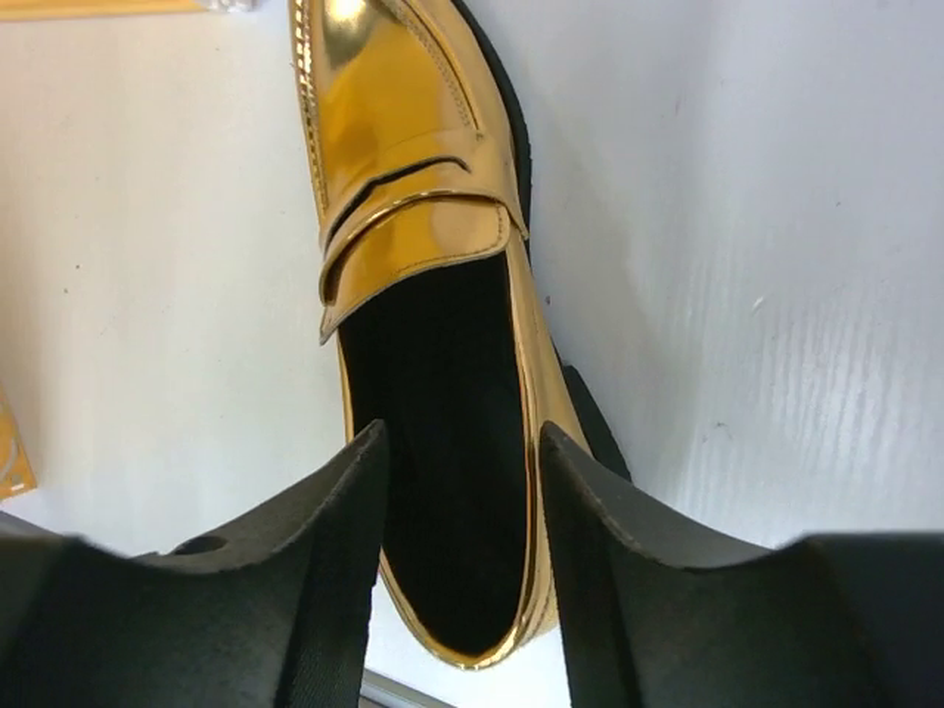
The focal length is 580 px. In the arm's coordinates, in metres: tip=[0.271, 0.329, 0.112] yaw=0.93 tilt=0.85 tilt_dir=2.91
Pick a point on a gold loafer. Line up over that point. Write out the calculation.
Gold loafer: at (410, 114)
Where the gripper would land: (562, 382)
Error right in the image ≈ -0.034 m
Error up in the image ≈ 0.094 m
Image right, in the arm's axes = (cos(yaw), sin(yaw)) = (cos(0.93), sin(0.93)) = (0.598, 0.802)
Image up, in the arm's axes = (-sin(yaw), cos(yaw)) = (-0.802, 0.598)
Move = error right × image right + error up × image up = -0.034 × (0.598, 0.802) + 0.094 × (-0.802, 0.598) = (-0.096, 0.029) m
Goal = tip + move = (0.271, 0.329) + (-0.096, 0.029) = (0.175, 0.358) m
Length of the move = √((-0.096)² + 0.029²) = 0.100 m
Lined up already (within 0.02 m)? 0.100 ≥ 0.02, so no
